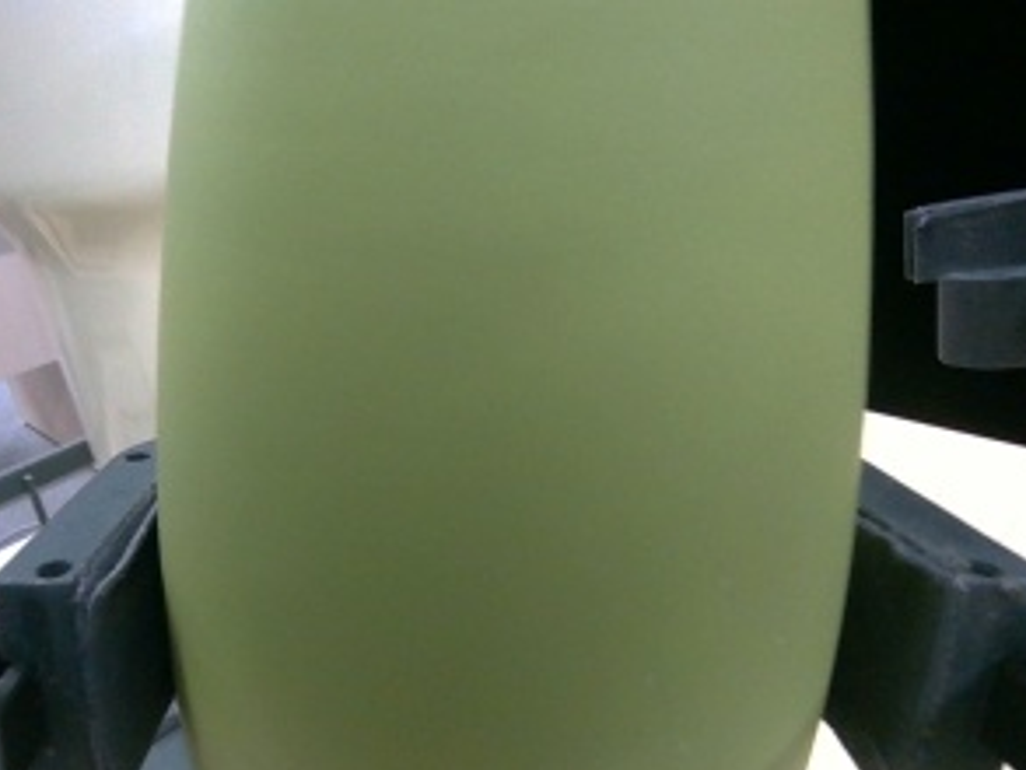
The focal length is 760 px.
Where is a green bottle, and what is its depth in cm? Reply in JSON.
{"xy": [513, 292], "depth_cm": 5.1}
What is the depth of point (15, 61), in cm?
15.4
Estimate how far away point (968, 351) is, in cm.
18.8
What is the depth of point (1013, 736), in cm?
6.6
